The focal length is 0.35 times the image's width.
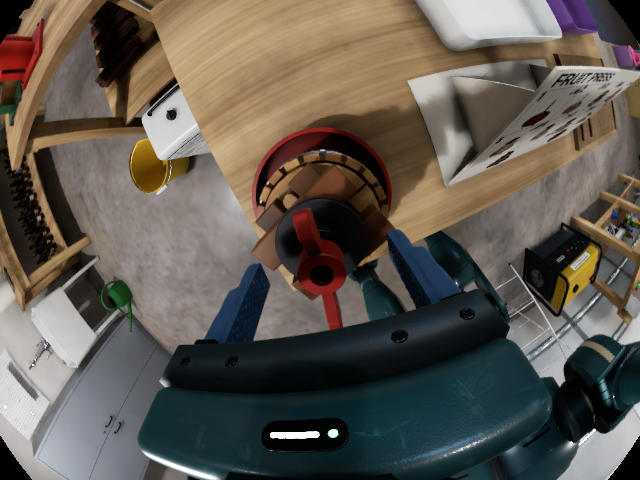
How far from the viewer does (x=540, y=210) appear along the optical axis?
3.784ft

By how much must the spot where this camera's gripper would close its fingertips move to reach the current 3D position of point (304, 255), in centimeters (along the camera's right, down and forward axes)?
(-1.3, -0.4, -1.4)

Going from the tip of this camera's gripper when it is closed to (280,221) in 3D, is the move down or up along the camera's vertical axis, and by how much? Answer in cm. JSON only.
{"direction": "up", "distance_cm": 2.8}

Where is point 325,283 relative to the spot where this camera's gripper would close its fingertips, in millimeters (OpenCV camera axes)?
(0, 14, -11)

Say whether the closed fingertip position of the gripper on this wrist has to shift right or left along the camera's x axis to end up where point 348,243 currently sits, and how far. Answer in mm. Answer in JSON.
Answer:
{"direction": "right", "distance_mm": 19}

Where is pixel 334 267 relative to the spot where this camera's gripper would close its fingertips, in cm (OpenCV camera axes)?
(0.5, 0.3, -1.9)

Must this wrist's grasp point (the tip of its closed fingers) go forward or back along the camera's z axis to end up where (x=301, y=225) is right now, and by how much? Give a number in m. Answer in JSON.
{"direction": "back", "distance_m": 0.042}

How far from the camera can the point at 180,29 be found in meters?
0.23

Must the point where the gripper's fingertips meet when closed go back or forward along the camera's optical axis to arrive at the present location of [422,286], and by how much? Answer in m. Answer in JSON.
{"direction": "back", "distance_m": 0.065}

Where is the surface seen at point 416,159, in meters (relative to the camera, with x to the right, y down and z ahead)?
(0.159, -0.133, 0.334)

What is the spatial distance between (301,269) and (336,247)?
1.09 inches

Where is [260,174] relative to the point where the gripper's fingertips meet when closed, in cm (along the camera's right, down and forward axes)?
(-8.7, -10.6, 15.0)

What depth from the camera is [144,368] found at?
143.4 cm

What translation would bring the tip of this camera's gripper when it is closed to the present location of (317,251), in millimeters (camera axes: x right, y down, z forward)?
(-5, -7, -25)

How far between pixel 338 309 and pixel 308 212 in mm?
70

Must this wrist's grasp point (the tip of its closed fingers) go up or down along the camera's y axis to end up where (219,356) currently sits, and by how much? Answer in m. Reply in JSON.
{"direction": "down", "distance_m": 0.024}

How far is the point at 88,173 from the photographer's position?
105.1cm

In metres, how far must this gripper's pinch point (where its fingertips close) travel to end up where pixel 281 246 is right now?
0.04

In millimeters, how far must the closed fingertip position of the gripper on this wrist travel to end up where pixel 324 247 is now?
17
